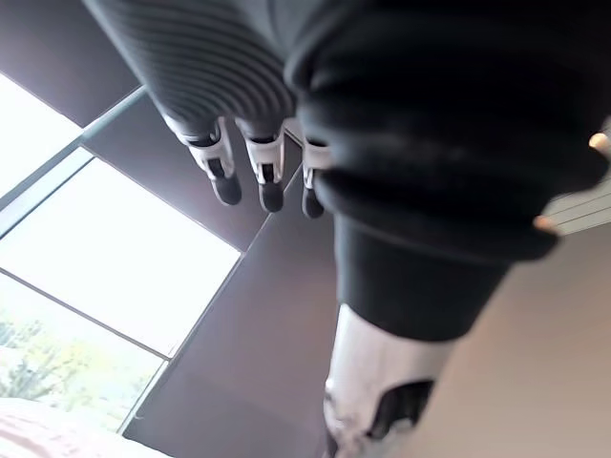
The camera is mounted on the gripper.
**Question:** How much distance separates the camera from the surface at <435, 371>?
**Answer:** 7.3 centimeters

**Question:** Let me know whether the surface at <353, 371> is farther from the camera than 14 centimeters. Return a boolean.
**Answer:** false

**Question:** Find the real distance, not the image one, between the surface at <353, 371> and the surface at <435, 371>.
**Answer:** 2.1 centimeters

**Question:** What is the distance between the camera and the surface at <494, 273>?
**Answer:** 6.2 centimeters

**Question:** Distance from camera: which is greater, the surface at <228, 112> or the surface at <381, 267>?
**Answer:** the surface at <228, 112>

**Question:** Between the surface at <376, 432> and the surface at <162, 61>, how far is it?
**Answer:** 12.2 centimeters

